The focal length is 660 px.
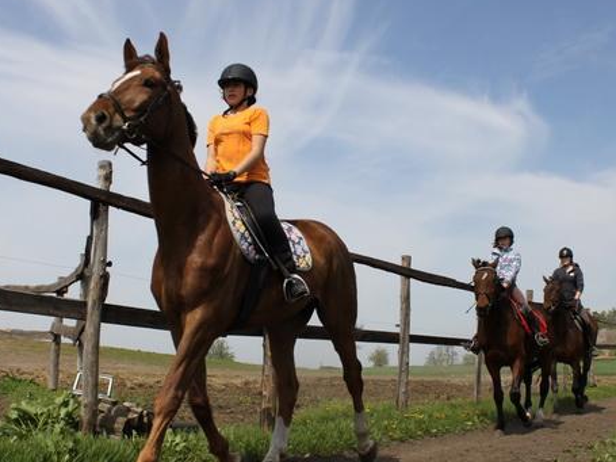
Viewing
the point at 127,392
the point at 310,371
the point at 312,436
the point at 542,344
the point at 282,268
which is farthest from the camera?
the point at 310,371

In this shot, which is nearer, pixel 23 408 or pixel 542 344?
pixel 23 408

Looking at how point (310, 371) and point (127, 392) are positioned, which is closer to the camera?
point (127, 392)

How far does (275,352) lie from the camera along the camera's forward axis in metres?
6.66

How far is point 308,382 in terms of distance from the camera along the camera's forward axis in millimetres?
21383

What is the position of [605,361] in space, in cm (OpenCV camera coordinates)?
(2883, 1258, 6274)

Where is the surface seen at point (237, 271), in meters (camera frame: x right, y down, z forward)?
(-0.57, 0.33, 5.39)

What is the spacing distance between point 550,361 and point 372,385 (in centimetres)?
918

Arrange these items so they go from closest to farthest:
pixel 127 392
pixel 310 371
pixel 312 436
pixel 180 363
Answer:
1. pixel 180 363
2. pixel 312 436
3. pixel 127 392
4. pixel 310 371

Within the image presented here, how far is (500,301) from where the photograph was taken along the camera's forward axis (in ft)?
33.9

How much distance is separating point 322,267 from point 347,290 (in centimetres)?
52

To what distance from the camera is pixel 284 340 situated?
6670 mm

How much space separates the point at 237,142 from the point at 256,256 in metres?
1.09

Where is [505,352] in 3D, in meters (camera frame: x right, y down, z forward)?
(3.12, 1.92, 10.29)

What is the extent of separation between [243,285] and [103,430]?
2.34 metres

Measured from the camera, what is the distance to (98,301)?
6344 millimetres

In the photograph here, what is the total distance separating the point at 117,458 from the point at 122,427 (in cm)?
99

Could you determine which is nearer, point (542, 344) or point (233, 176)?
point (233, 176)

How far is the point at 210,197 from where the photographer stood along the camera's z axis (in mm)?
5414

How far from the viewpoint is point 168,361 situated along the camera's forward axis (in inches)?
1315

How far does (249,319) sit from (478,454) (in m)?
3.33

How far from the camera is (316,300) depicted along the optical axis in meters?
6.65

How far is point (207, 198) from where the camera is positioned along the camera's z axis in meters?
5.37
